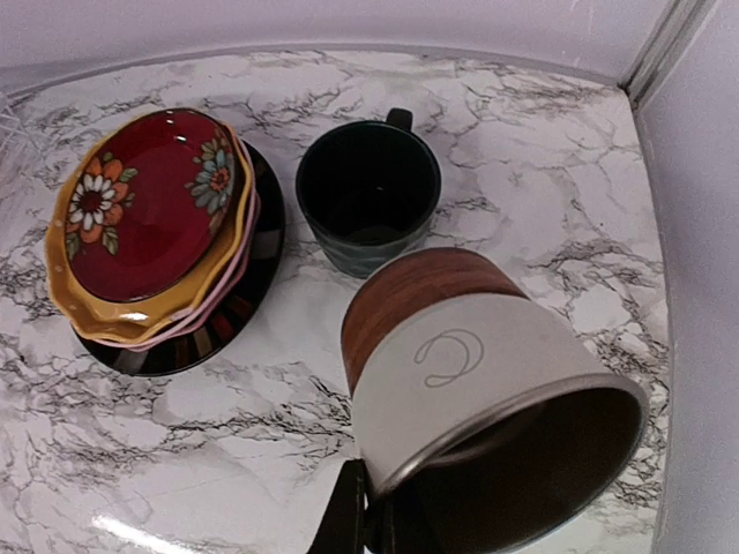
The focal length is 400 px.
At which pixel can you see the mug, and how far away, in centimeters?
[370, 196], 31.8 centimeters

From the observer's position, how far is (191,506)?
257 millimetres

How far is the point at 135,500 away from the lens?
25.8cm

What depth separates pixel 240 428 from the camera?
275mm

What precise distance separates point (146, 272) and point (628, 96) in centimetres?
52.7

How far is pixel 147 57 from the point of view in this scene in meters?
0.430

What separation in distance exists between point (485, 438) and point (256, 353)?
20.8cm

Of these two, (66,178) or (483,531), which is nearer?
(483,531)

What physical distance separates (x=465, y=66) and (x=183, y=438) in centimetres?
43.9

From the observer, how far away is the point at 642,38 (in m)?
0.308

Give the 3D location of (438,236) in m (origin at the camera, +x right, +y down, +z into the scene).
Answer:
(0.062, -0.030, 0.313)

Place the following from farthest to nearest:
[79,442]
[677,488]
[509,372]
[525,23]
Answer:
[525,23], [79,442], [677,488], [509,372]

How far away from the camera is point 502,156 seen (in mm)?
333

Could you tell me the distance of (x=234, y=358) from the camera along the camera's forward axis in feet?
0.959

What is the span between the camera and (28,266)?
1.099 ft

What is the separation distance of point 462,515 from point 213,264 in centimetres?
20.5

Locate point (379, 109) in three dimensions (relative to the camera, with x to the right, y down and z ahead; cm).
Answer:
(1.8, -15.6, 35.7)

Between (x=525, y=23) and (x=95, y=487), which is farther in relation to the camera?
(x=525, y=23)
